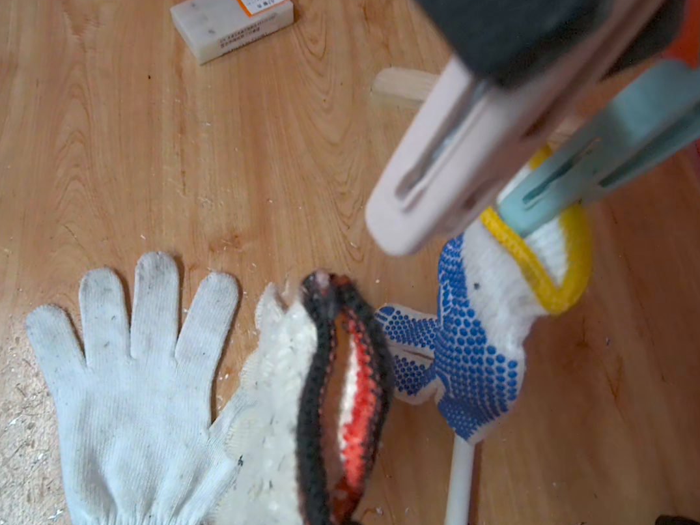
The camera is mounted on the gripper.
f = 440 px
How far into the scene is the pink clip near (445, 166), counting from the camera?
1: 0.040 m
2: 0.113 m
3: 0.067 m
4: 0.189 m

3

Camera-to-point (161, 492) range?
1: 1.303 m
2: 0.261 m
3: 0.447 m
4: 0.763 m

2

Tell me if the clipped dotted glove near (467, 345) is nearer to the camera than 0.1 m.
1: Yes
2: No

2

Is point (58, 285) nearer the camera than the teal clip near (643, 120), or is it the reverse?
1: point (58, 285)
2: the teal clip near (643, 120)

2

